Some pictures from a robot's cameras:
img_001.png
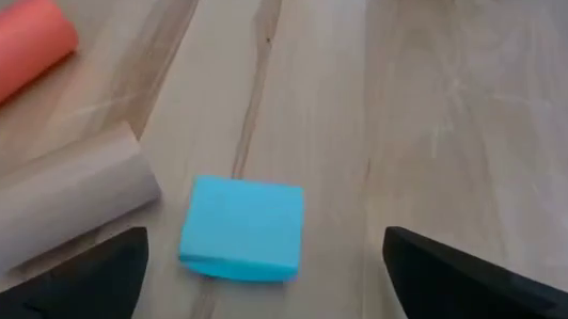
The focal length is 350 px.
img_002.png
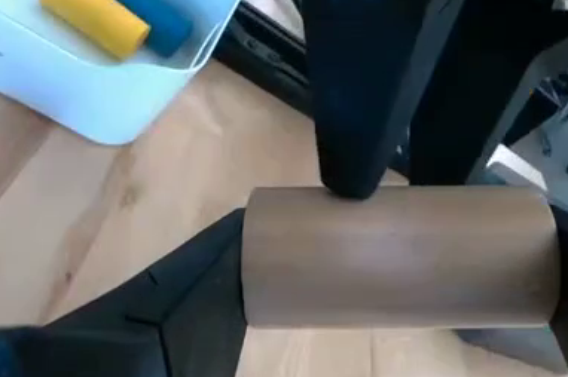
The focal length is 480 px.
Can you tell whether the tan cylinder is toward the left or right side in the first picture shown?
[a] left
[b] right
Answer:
a
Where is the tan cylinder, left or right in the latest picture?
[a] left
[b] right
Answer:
b
